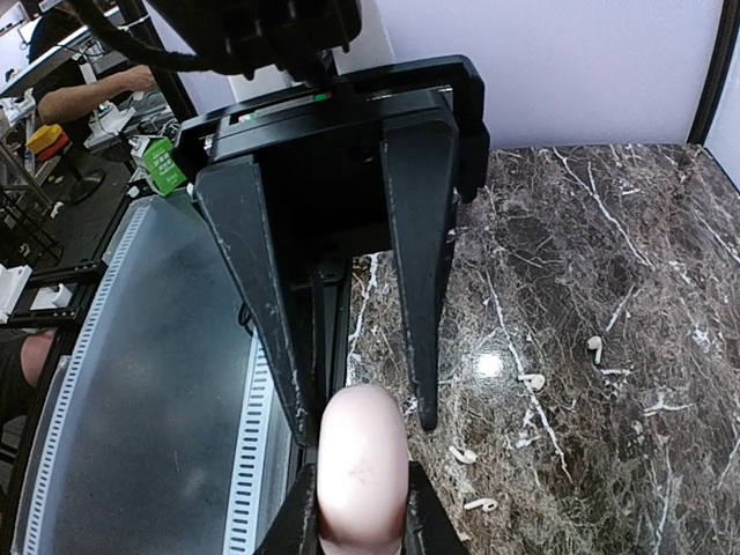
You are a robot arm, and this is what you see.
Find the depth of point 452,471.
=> 365 millimeters
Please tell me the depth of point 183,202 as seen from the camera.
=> 738 millimeters
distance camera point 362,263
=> 552 millimeters
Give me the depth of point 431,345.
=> 90 millimeters
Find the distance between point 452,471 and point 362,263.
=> 301 millimeters
